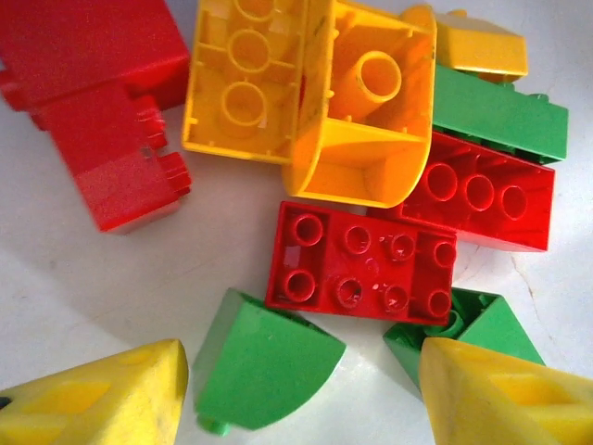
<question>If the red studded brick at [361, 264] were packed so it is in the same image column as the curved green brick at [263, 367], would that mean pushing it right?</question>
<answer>no</answer>
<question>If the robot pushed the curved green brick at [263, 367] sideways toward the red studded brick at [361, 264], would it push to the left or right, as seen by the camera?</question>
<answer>right</answer>
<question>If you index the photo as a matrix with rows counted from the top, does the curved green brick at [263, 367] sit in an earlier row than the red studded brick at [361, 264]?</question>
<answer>no</answer>
